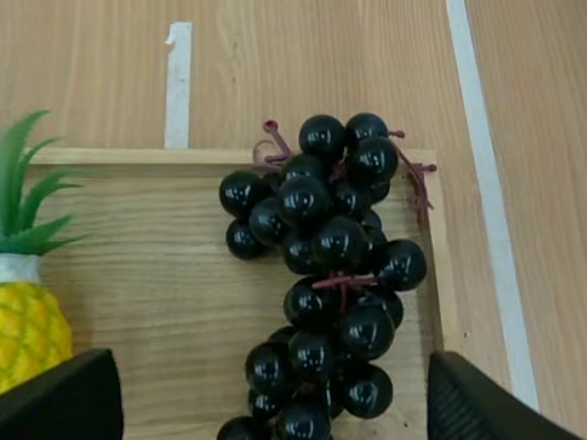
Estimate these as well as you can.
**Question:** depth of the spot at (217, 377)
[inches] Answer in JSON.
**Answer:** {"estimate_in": 9.7}

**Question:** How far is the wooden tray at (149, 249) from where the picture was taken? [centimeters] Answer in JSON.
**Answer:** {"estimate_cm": 26.5}

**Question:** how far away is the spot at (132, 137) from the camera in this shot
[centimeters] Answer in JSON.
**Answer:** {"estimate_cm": 29.4}

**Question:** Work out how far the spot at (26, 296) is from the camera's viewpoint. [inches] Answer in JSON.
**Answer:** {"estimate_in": 8.3}

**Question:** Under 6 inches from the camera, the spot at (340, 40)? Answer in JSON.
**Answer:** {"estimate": false}

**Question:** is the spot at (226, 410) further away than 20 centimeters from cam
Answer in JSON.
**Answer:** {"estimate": true}

